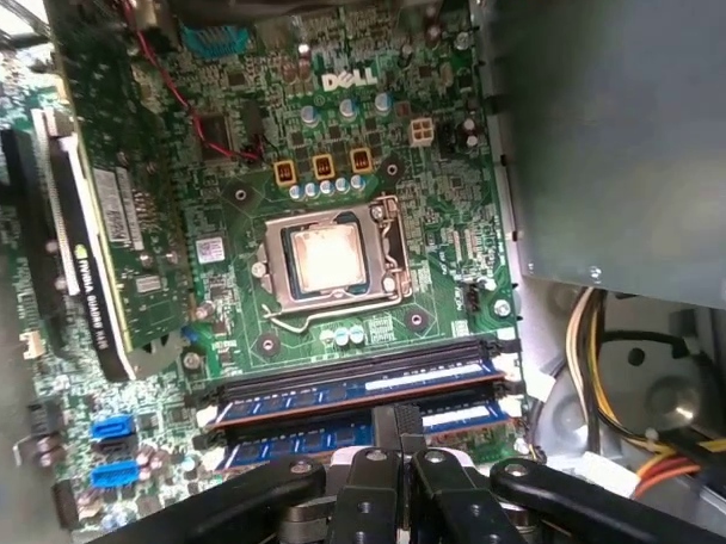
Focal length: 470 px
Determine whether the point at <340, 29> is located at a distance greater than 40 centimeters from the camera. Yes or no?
No.
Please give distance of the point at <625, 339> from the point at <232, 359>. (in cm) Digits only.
20.5
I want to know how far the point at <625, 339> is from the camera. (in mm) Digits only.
249
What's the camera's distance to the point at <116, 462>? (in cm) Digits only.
23.4
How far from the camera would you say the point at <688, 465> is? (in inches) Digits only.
8.0
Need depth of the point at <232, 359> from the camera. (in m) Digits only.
0.235
